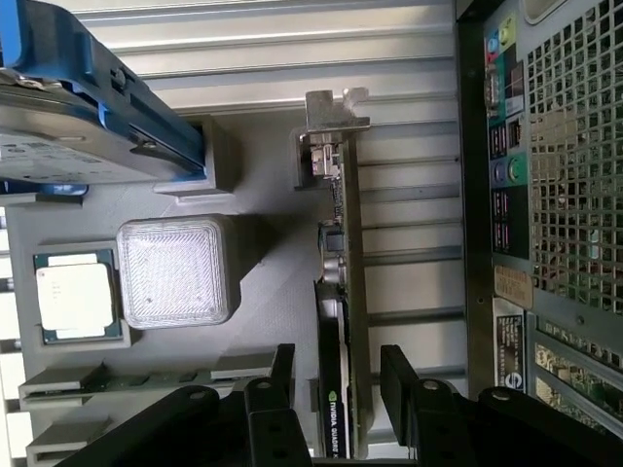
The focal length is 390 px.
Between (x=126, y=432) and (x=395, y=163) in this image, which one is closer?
(x=126, y=432)

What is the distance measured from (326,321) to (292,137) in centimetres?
11.5

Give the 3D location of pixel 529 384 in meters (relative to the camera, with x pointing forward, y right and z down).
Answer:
(0.229, 0.130, 0.088)

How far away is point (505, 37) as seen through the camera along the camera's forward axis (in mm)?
191

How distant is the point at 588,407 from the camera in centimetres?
21.4

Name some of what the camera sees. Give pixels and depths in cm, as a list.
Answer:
- hard drive (68,107): 9.8 cm
- gpu (343,273): 16.5 cm

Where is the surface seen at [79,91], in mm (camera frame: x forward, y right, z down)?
(91, -55, -35)

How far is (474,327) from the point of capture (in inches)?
8.99

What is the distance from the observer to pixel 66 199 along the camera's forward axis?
0.220m

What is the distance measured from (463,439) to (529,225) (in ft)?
0.447

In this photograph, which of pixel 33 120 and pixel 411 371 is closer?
pixel 33 120

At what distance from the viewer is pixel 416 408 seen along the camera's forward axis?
3.79 inches

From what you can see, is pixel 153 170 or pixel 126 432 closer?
pixel 126 432

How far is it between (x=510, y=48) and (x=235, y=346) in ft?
0.736

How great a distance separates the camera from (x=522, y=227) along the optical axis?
0.625ft

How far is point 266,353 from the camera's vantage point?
0.239m

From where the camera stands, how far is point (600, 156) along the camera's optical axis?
13.7 centimetres

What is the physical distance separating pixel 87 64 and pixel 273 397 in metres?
0.094
